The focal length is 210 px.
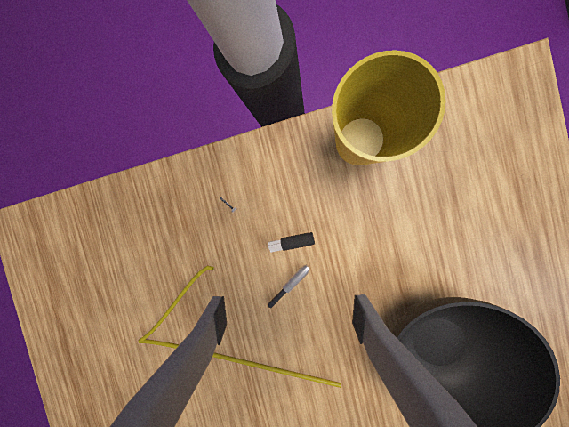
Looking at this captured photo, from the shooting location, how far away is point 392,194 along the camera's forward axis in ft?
0.768

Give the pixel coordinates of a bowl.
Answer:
[484,359]

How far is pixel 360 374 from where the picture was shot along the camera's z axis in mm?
252

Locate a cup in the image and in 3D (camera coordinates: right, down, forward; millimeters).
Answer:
[387, 108], at (95, -97, 198)

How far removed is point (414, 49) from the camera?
890 mm

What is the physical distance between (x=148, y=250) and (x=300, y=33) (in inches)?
43.54

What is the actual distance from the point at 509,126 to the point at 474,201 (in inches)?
3.13

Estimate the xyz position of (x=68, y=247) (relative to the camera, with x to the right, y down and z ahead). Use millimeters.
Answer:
(-302, 48, 299)

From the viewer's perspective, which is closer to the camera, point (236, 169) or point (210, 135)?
point (236, 169)

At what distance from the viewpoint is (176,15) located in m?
1.024

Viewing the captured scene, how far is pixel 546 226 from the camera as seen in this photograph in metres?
0.215

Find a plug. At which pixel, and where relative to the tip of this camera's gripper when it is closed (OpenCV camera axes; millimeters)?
(292, 242), offset (5, -32, 94)

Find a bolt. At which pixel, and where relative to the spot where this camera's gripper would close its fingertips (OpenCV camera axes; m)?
[233,208], offset (-0.064, -0.070, 0.109)

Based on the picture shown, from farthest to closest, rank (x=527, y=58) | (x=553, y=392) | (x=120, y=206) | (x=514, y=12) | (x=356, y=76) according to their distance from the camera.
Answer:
(x=514, y=12) → (x=120, y=206) → (x=527, y=58) → (x=553, y=392) → (x=356, y=76)

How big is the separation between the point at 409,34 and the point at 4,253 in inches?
53.37

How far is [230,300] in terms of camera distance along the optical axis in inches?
10.60

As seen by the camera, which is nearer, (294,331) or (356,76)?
(356,76)

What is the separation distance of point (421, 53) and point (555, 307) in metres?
1.050

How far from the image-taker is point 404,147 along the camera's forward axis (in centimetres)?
17.0

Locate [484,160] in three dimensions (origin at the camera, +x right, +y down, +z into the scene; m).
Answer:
(0.205, -0.054, 0.219)

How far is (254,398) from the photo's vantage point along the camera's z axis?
0.897ft
